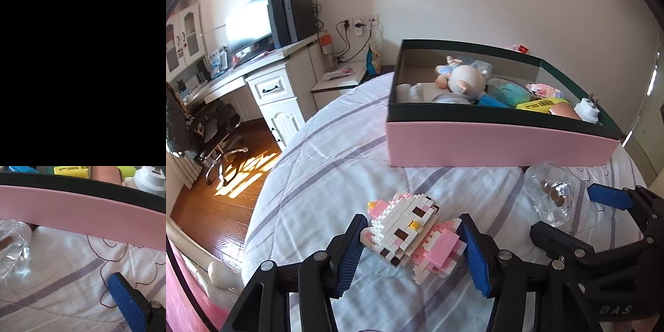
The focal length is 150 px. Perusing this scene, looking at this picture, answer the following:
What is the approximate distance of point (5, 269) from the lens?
109 millimetres

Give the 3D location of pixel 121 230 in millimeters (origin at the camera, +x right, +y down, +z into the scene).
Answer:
(35, -15, 127)

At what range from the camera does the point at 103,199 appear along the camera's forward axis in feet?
0.336

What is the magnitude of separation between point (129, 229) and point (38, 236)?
0.272 ft

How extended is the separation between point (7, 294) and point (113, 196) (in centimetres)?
10.9

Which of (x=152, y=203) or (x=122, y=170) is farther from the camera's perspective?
(x=122, y=170)

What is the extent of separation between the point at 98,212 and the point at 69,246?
4.0 centimetres

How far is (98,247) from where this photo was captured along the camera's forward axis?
0.135 meters

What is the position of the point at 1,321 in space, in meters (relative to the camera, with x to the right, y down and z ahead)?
(-0.056, 0.057, 0.088)

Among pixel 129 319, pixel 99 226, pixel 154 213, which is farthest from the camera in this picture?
pixel 99 226

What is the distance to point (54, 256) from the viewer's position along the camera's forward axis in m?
0.124

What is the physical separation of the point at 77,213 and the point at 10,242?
2.39 inches

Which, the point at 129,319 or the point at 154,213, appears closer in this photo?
the point at 129,319

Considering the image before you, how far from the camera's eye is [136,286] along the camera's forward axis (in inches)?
4.69

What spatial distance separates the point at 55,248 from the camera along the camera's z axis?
128mm

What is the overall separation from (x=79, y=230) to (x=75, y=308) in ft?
0.227

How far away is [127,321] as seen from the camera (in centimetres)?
8.5

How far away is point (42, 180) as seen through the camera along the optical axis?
9.6cm

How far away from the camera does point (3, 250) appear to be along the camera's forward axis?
108 millimetres

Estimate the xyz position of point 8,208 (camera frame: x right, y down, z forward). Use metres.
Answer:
(-0.069, -0.038, 0.122)

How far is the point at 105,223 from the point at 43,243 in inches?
2.27

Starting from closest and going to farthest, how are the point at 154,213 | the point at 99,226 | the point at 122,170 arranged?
the point at 154,213
the point at 99,226
the point at 122,170

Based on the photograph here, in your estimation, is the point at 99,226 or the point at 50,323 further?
the point at 99,226
